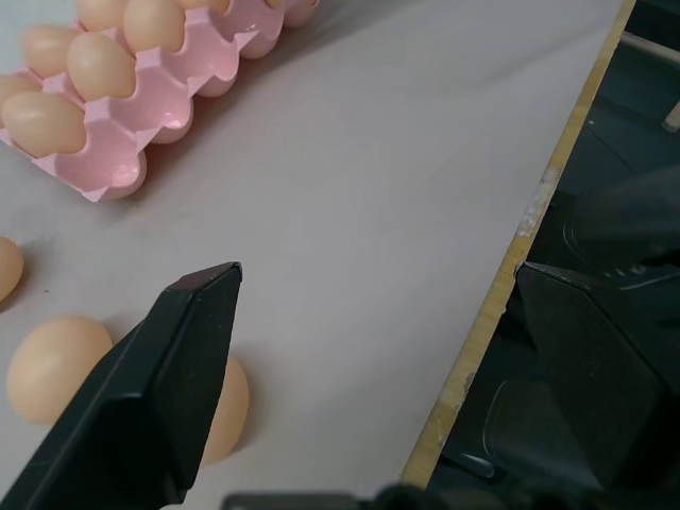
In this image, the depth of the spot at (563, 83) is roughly 25.8 cm.
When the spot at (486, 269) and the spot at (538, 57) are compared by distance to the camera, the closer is the spot at (486, 269).
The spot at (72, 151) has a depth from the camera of 24.7 cm.
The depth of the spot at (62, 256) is 24.1 cm.
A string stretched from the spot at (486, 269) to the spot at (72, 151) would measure 24.6 cm.
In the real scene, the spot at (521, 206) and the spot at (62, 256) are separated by 26.2 cm, point to point.
